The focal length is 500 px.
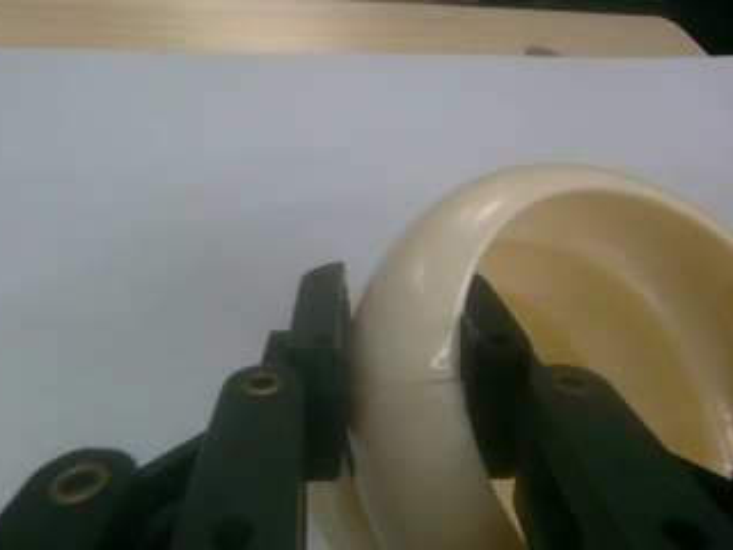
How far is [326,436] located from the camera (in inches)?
3.05

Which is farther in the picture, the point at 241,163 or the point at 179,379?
the point at 241,163

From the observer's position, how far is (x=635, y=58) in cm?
48.3

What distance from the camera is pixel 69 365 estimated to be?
0.662 feet

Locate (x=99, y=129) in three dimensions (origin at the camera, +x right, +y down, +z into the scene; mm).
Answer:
(-149, -81, 268)

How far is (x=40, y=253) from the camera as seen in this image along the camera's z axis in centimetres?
22.2

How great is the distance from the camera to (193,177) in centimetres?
26.9

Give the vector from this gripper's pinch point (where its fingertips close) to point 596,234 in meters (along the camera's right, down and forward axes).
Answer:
(0.066, -0.020, 0.040)

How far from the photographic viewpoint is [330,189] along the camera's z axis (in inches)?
11.51

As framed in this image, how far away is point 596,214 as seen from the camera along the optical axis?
0.14 metres

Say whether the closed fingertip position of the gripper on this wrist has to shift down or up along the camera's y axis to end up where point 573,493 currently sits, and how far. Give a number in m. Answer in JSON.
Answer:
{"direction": "down", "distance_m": 0.017}

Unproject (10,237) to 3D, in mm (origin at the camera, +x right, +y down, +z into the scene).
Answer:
(-167, -18, 222)

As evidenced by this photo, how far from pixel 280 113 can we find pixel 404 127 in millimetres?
84

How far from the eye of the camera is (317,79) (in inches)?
13.37

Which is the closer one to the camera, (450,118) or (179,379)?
(179,379)

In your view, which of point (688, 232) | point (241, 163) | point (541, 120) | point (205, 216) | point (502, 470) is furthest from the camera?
point (541, 120)

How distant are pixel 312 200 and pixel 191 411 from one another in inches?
5.28

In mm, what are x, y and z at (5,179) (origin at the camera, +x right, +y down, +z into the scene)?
(-179, -47, 236)

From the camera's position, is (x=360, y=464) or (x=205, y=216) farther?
(x=205, y=216)

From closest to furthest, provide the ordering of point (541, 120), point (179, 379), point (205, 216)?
point (179, 379) → point (205, 216) → point (541, 120)

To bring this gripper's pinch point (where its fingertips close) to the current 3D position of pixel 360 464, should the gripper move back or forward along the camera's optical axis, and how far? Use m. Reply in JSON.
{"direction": "back", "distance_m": 0.031}

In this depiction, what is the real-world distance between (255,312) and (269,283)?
0.72 inches

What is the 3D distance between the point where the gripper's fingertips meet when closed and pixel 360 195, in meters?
0.19

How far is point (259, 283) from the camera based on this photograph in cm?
24.7

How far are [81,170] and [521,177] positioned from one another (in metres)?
0.23

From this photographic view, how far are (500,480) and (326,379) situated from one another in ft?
0.11
